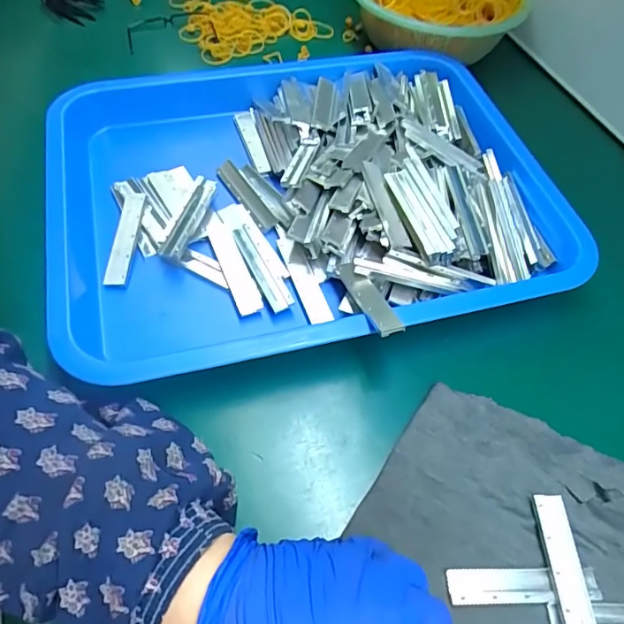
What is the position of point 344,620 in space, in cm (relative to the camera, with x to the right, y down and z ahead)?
(1.3, 12.7, 21.2)

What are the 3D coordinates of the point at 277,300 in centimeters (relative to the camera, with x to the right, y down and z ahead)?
(-2.5, -0.9, 36.7)

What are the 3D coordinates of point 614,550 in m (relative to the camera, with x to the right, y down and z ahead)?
(0.172, 0.135, 0.292)

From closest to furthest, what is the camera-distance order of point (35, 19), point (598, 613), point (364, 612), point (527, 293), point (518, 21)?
point (364, 612) → point (598, 613) → point (527, 293) → point (518, 21) → point (35, 19)

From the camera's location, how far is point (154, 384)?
30.5cm

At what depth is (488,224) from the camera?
1.255 feet

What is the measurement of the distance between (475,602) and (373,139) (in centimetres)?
34.0

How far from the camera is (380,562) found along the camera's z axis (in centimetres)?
24.5

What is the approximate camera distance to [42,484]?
0.230 metres

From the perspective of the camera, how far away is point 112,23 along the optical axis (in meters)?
0.575

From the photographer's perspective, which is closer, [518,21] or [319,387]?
[319,387]

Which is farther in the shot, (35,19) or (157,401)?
(35,19)

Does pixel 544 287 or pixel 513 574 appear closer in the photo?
pixel 513 574

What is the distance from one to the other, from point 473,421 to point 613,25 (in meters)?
0.956

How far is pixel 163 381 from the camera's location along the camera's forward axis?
30.6cm

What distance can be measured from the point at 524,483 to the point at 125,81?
0.449 meters

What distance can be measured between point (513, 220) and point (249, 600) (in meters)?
0.318

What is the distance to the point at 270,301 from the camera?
0.368 metres

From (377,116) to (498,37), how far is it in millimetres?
193

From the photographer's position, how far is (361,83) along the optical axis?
0.498 meters

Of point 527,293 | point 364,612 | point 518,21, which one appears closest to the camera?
point 364,612

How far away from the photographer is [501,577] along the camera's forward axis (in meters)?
0.279

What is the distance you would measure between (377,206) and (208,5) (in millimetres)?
385
